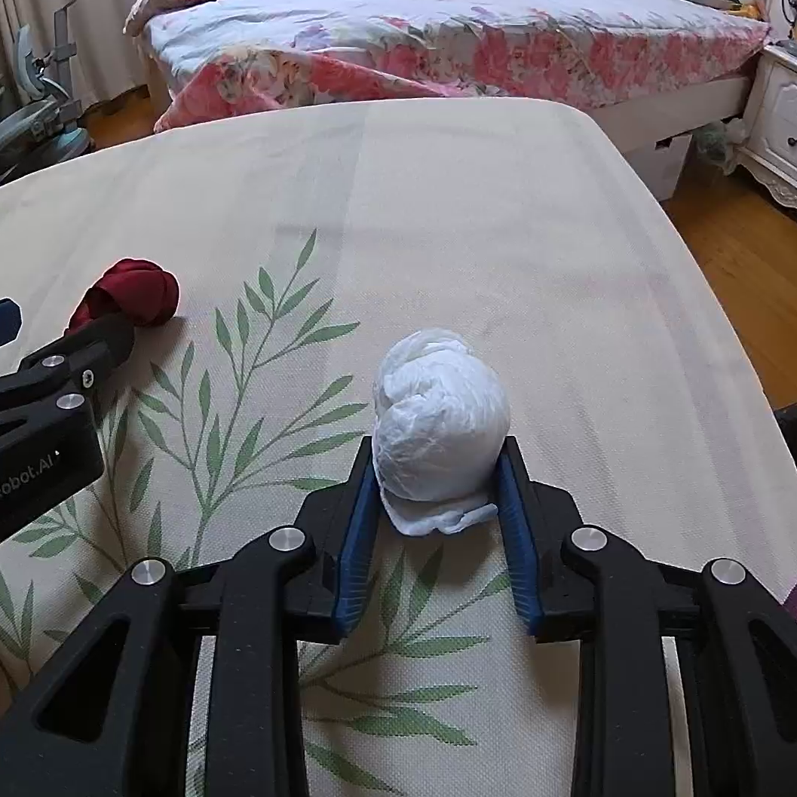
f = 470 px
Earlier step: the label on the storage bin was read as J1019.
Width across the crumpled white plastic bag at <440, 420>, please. It's about 3.1 cm across.
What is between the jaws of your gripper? A crumpled white bundle
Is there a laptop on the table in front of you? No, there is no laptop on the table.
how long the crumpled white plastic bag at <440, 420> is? Roughly 5.1 cm at its longest.
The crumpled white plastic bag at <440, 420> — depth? The depth is 9.5 cm.
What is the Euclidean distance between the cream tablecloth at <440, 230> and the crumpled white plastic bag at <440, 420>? About 11.3 cm apart.
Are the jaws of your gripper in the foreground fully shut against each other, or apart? The gripper is partly open, with its jaws apart on either side of an object.
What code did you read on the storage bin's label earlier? J1019
